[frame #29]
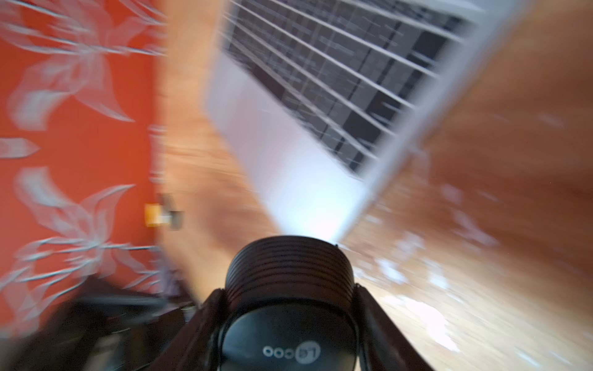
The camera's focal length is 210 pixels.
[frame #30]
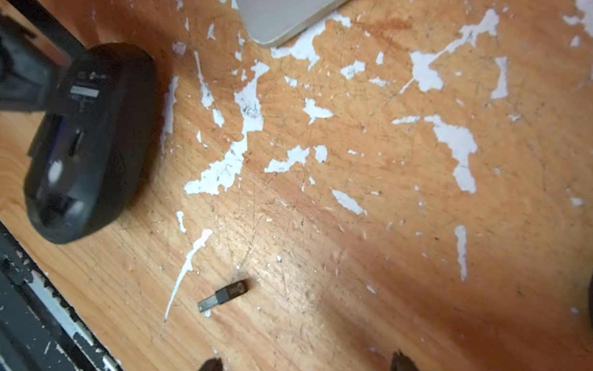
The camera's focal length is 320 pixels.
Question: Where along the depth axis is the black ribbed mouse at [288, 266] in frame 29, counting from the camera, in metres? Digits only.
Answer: 0.079

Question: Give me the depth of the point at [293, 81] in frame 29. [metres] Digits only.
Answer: 0.212

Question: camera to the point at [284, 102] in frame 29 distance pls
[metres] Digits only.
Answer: 0.221

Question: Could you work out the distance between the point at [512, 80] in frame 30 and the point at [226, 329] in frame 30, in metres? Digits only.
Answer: 0.156

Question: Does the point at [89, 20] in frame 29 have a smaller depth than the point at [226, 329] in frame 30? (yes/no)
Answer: no

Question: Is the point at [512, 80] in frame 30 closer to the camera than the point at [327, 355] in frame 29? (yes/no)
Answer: no

